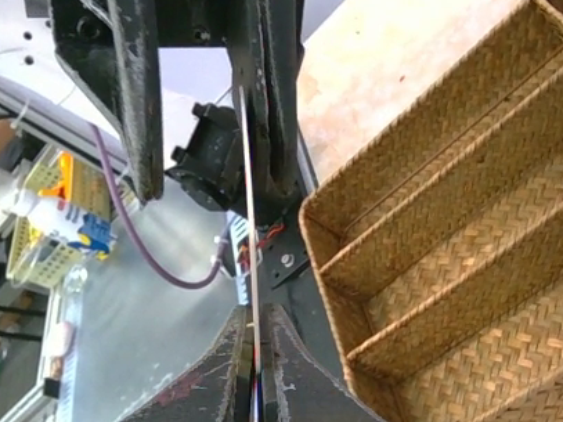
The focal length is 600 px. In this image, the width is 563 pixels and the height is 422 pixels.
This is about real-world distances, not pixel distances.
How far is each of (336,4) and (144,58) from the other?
2.498 feet

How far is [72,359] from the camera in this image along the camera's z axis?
0.892m

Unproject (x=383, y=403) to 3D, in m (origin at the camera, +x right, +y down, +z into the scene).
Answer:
(0.071, 0.134, 0.412)

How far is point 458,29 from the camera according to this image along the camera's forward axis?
583 mm

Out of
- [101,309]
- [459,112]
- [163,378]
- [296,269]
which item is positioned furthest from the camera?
[101,309]

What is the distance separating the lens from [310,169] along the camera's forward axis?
0.663 m

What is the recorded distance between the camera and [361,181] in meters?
0.523

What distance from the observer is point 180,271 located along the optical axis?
766 millimetres

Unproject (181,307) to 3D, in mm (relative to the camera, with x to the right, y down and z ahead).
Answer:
(-121, 118, 722)

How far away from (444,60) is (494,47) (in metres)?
0.119

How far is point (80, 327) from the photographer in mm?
923

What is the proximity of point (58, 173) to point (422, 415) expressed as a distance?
97.9cm

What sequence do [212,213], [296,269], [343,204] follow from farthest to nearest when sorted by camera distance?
[212,213]
[296,269]
[343,204]

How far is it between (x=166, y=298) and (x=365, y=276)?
0.357 metres

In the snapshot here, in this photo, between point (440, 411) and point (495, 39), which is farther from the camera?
point (495, 39)

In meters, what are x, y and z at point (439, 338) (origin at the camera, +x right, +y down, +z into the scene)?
(0.108, 0.088, 0.409)

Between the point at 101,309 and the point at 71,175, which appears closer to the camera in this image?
the point at 101,309

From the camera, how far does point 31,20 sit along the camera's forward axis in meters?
0.475

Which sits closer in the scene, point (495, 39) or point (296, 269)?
point (495, 39)

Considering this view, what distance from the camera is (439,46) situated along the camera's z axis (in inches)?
23.39

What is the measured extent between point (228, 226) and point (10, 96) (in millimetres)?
350

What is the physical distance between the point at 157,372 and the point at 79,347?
24.7 centimetres

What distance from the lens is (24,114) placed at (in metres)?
0.823
